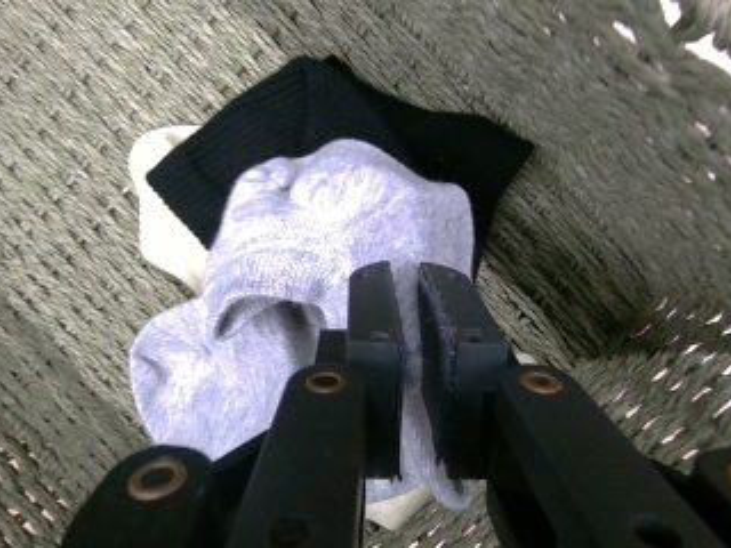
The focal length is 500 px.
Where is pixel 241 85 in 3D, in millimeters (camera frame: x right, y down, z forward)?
(-52, -79, 208)

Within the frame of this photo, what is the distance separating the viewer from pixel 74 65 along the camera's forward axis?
0.698 ft

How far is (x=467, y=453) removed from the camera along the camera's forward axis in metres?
0.081

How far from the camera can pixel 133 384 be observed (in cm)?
19.5

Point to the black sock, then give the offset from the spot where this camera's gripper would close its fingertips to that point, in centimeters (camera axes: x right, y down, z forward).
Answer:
(334, 108), offset (-1.9, -6.7, 6.8)

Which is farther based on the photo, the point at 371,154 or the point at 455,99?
the point at 455,99

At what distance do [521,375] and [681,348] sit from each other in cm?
11.5

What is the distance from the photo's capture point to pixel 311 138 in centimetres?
17.8

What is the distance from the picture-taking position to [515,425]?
66 mm

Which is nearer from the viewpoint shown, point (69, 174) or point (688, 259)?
point (688, 259)

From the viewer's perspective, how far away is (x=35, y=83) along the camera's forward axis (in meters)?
0.215

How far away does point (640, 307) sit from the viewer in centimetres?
20.0

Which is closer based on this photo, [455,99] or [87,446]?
[455,99]

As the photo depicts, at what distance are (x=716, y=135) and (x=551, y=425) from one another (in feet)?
0.278

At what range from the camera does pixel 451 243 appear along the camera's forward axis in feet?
0.507

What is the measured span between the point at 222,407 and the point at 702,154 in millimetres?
164

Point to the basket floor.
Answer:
(14, 147)

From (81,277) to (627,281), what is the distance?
9.19 inches

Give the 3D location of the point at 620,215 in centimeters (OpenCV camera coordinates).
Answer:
(9.1, -2.1, 17.8)
